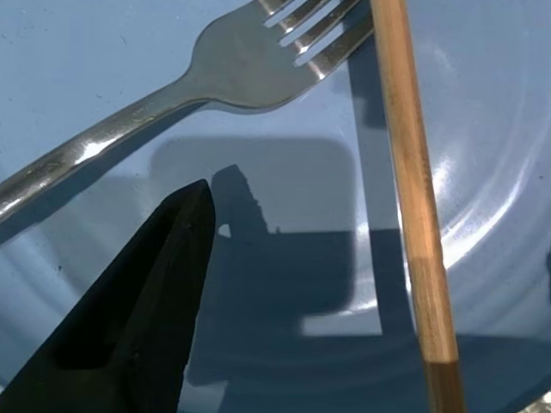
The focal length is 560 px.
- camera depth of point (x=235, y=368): 13.3 centimetres.
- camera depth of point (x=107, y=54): 15.0 centimetres.
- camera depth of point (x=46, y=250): 14.3 centimetres.
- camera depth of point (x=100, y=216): 14.5 centimetres.
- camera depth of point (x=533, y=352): 11.5 centimetres.
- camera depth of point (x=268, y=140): 14.3 centimetres.
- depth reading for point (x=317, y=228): 13.9 centimetres.
